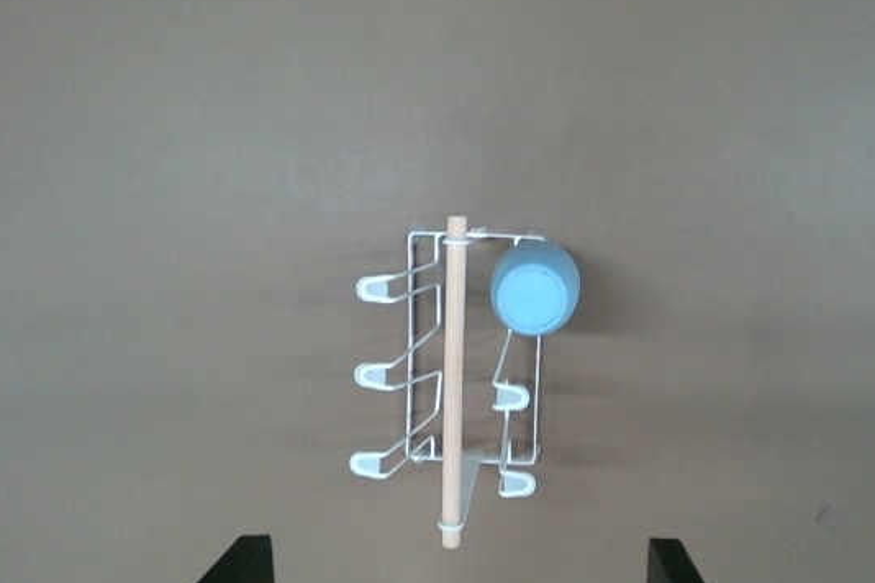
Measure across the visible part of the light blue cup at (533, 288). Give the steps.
True size ≈ 7.1 cm
Endpoints: (490, 288), (580, 288)
Size in the image = 580 − 490 = 90 px
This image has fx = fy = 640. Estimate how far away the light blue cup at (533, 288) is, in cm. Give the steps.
Distance from the camera = focal length × true size / size in the image = 640 × 7.1 / 90 = 50.5 cm
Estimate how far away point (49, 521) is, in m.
0.698
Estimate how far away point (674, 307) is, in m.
0.617
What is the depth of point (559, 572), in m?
0.671
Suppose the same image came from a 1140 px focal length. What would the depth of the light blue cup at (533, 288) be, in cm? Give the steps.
Distance from the camera = focal length × true size / size in the image = 1140 × 7.1 / 90 = 89.9 cm
